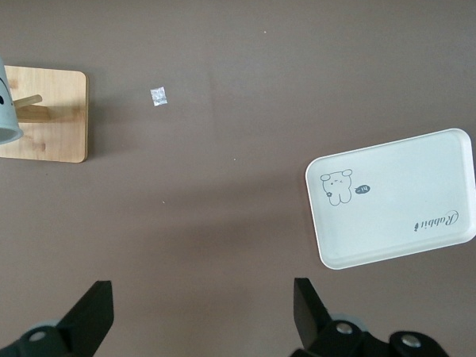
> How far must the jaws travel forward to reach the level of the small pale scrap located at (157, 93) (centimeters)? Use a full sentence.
For the fingertips to be even with the small pale scrap located at (157, 93), the arm must advance 39.7 centimeters.
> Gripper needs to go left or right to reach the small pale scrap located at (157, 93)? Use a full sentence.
Horizontally, the small pale scrap located at (157, 93) is offset from the gripper to the left.
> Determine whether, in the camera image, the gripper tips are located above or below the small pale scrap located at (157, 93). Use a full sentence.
The gripper tips appear below the small pale scrap located at (157, 93) in the camera image.
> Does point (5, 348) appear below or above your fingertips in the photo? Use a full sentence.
In the photo, point (5, 348) is below the fingertips.
